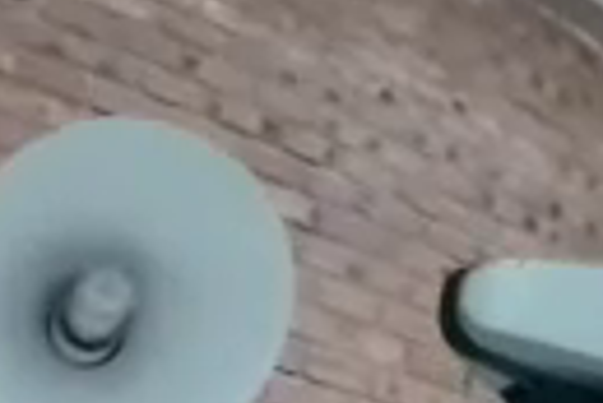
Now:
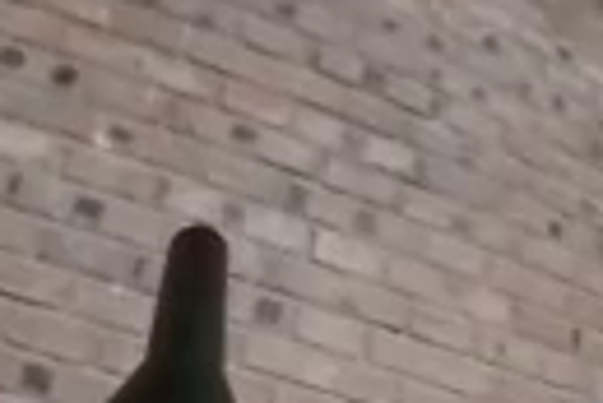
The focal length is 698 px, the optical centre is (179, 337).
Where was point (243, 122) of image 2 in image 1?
hidden
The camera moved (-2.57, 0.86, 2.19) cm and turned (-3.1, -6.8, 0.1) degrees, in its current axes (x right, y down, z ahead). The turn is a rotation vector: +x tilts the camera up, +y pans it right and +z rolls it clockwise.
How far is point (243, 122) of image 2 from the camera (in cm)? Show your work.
Same point in image 1: hidden, so can't triangulate
Depth by eye ≈ 100.1 cm
